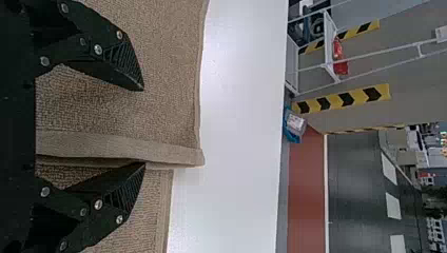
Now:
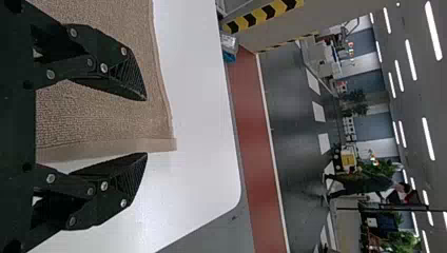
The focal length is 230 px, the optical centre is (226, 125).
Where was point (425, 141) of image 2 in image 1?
out of view
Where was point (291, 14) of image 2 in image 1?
[373, 105]
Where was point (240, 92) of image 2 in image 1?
[300, 174]
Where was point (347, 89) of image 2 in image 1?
[434, 182]
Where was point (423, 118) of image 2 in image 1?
out of view
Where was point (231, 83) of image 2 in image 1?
[291, 163]
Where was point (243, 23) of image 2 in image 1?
[314, 106]
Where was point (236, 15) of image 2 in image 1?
[309, 96]
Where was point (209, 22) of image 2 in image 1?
[267, 179]
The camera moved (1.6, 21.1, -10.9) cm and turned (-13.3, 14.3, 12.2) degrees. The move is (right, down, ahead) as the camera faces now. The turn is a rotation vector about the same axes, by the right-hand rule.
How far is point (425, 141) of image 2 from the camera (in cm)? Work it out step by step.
In image 1: out of view, so can't triangulate
Estimated depth: about 714.6 cm
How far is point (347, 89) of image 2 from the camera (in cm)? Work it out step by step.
In image 1: (434, 182)
Lens distortion: small
Corrected for the turn = (434, 182) rotated by (13.3, -14.3, -12.2) degrees = (347, 91)
Parallax in y = 91 - 89 = 2 px, too small to triangulate
Estimated depth: about 1320.3 cm
